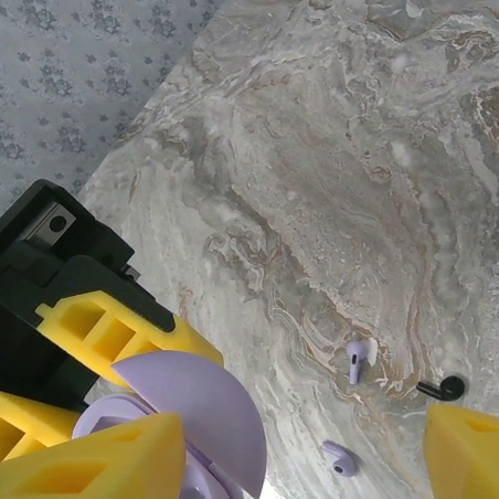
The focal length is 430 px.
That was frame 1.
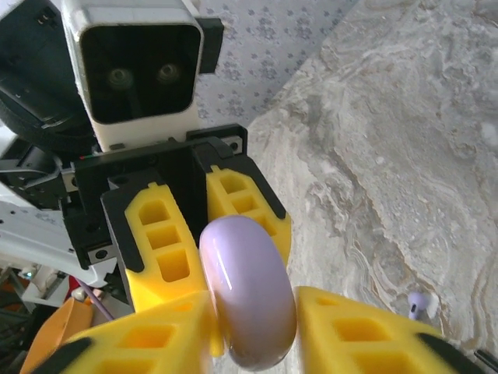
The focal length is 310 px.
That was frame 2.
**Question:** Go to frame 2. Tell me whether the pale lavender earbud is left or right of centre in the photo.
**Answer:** Right

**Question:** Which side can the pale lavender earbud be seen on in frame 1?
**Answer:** Right

